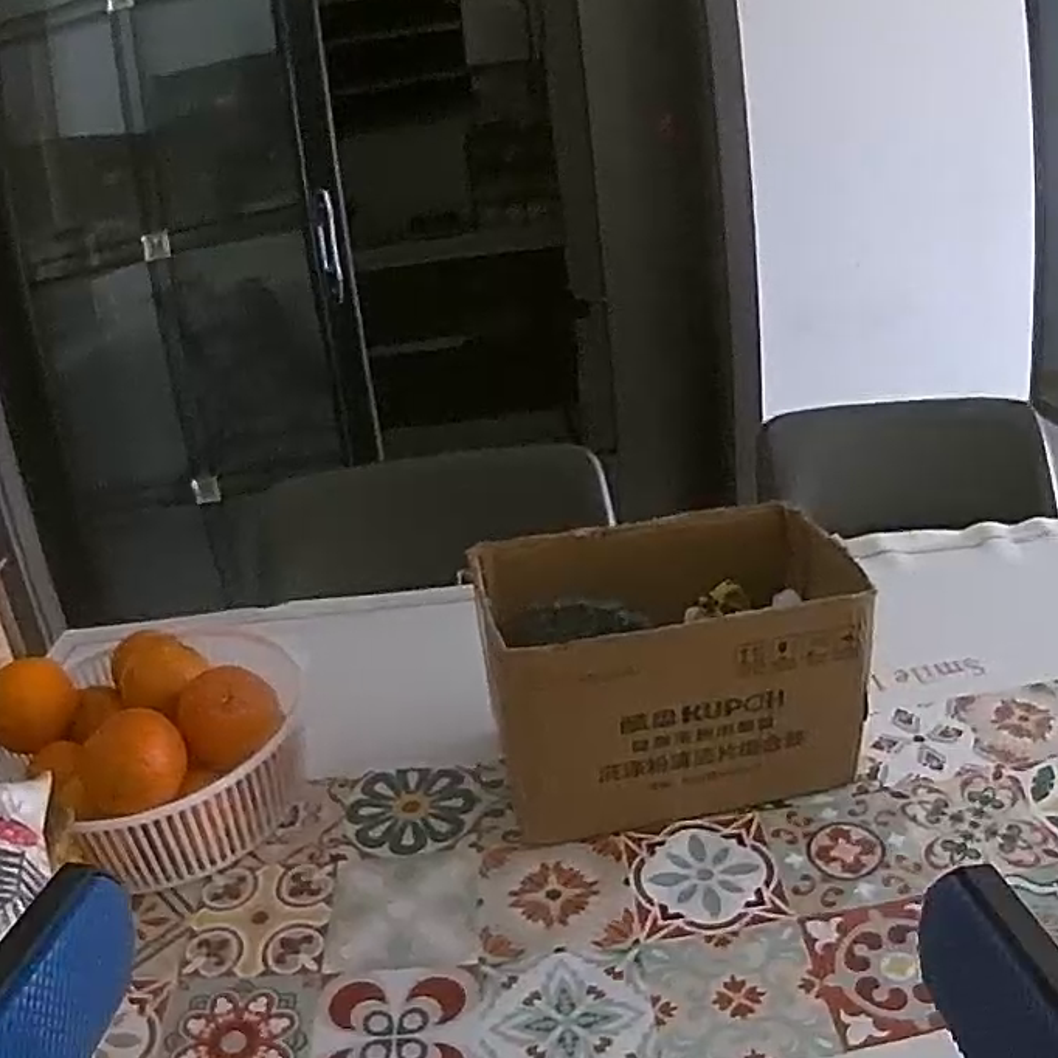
Prompt: Would the white basket near (205,832) sit on the left once the photo is rotated through 180 degrees?
Response: no

Prompt: Compared with panning left, does panning the camera right carry more or less chance of the white basket near (205,832) blocking the middle of the view?
Response: less

